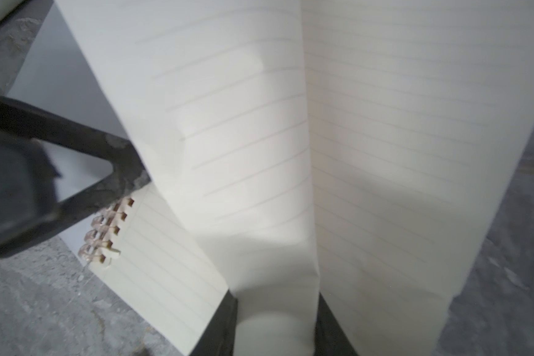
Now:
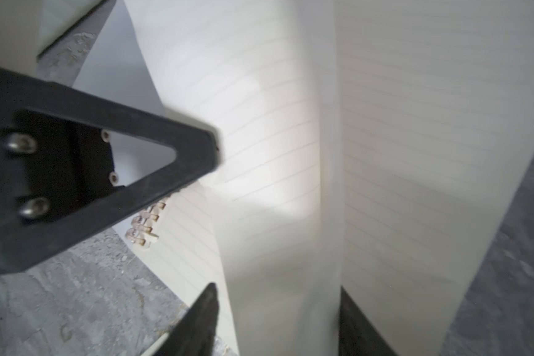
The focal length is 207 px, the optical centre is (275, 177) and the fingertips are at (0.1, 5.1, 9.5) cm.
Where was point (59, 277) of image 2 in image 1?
[6, 302]
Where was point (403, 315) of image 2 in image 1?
[386, 331]
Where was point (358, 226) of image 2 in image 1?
[336, 232]
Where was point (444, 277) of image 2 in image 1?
[428, 289]
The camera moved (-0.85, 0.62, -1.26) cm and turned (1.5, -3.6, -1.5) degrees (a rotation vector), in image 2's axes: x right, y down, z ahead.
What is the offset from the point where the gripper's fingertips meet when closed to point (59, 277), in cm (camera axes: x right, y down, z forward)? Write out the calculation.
Same point in image 1: (6, 302)
Lens distortion: small
Corrected for the turn = (6, 302) rotated by (-1.5, 3.6, 1.5) degrees = (32, 293)
Parallax in x = 32 − 59 = -27 px
Pixels from centre = 32 − 275 = -243 px
Depth = (focal length × move right − pixels from centre × move ahead) / parallax = (207 × (-0.85) − (-243) × (-1.26)) / (-27) = (-175.95 − 306.18) / (-27) = -482.13 / (-27) = 17.9 cm
Right of the camera ≈ -18.7 cm
Down from the camera ≈ 8.1 cm
Offset = (right, down, depth) − fingertips = (-18.7, 8.1, 17.9) − (0.1, 5.1, 9.5) = (-18.8, 3.0, 8.4) cm
Between the fingers? no
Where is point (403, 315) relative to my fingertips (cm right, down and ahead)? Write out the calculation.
Same point in image 1: (386, 331)
Lens distortion: small
Corrected for the turn = (386, 331) rotated by (-1.5, 3.6, 1.5) degrees = (401, 349)
Parallax in y = 349 − 315 = 34 px
Pixels from centre = 349 − 177 = 172 px
Depth = (focal length × move down − pixels from centre × move ahead) / parallax = (207 × 0.62 − 172 × (-1.26)) / 34 = (128.34 − (-216.72)) / 34 = 345.06 / 34 = 10.1 cm
Right of the camera ≈ 6.3 cm
Down from the camera ≈ 6.3 cm
Offset = (right, down, depth) − fingertips = (6.3, 6.3, 10.1) − (0.1, 5.1, 9.5) = (6.2, 1.2, 0.6) cm
Between the fingers? no
